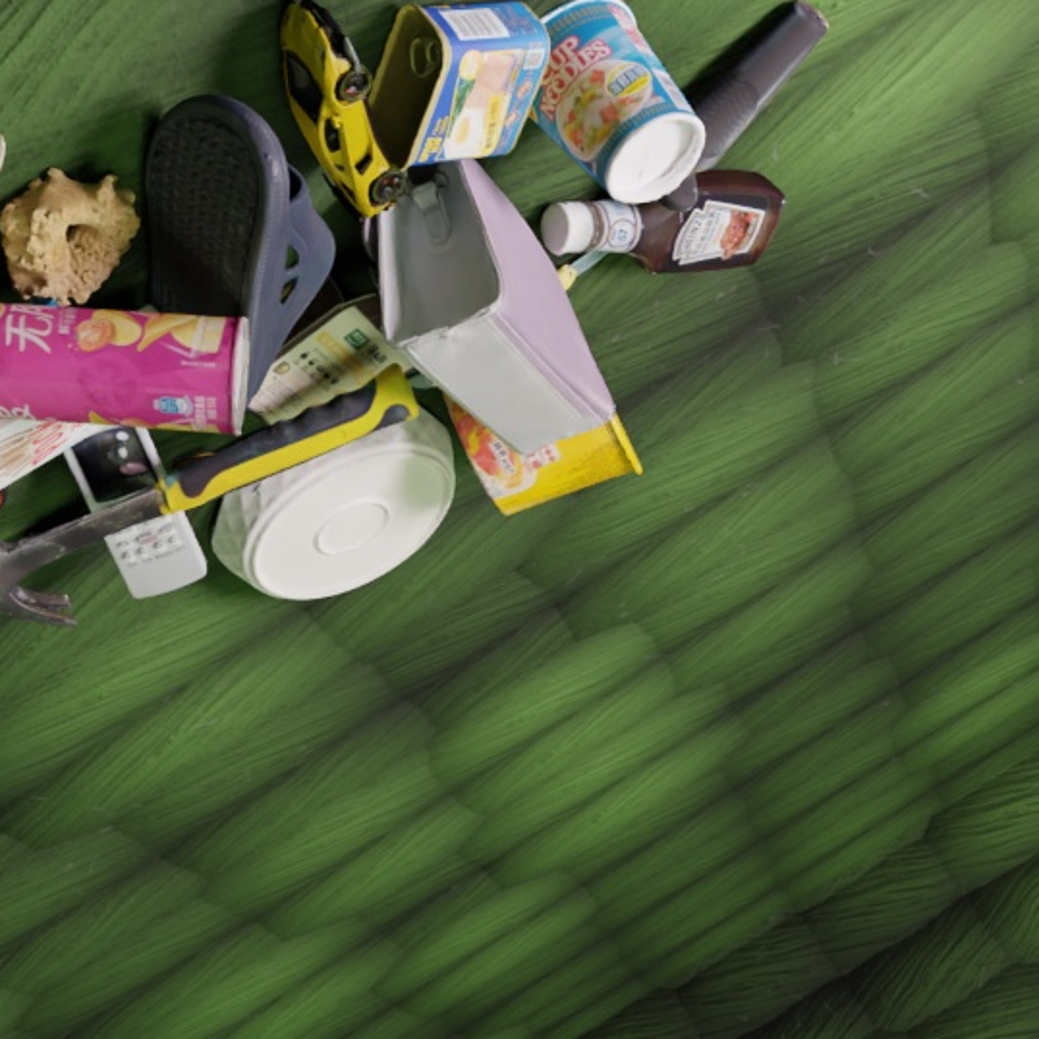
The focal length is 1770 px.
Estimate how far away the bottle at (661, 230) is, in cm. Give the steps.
Opposite edges: (539, 236), (783, 204)
Physical size across the line of sight ≈ 18.0 cm
Size in pixels = √((783 - 539)² + (236 - 204)²) = 246 px
Distance from the camera = focal length · physical size / size in pixels = 1770 · 18.0 / 246 = 129.5 cm
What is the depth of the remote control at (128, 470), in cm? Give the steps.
Opposite edges: (101, 428), (175, 592)
Physical size across the line of sight ≈ 12.4 cm
Size in pixels = √((175 - 101)² + (592 - 428)²) = 180 px
Distance from the camera = focal length · physical size / size in pixels = 1770 · 12.4 / 180 = 121.9 cm
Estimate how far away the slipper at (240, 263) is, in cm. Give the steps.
Opposite edges: (246, 104), (248, 397)
Physical size across the line of sight ≈ 17.9 cm
Size in pixels = √((248 - 246)² + (397 - 104)²) = 293 px
Distance from the camera = focal length · physical size / size in pixels = 1770 · 17.9 / 293 = 108.1 cm
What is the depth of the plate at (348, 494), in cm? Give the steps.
Opposite edges: (219, 562), (456, 461)
Physical size across the line of sight ≈ 20.1 cm
Size in pixels = √((456 - 219)² + (562 - 461)²) = 258 px
Distance from the camera = focal length · physical size / size in pixels = 1770 · 20.1 / 258 = 137.9 cm
